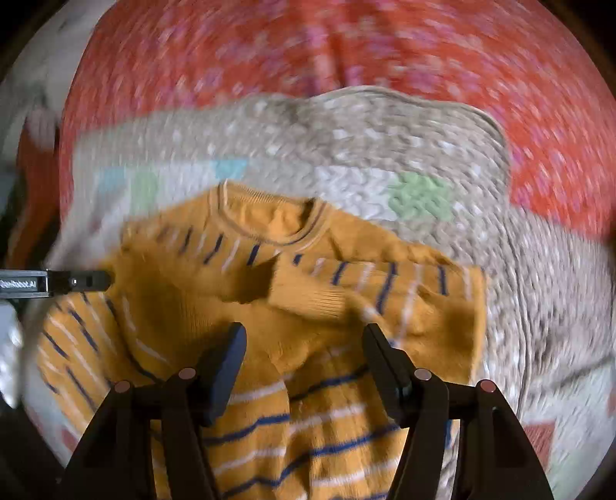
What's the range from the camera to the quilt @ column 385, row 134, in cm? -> 24.6 cm.
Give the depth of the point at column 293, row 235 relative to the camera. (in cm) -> 24.4 cm.
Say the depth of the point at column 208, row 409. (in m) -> 0.062 m.
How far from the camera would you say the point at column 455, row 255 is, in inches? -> 8.5 in.
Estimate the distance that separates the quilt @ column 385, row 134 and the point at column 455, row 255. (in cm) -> 16.4 cm.
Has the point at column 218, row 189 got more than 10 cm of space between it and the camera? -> Yes.
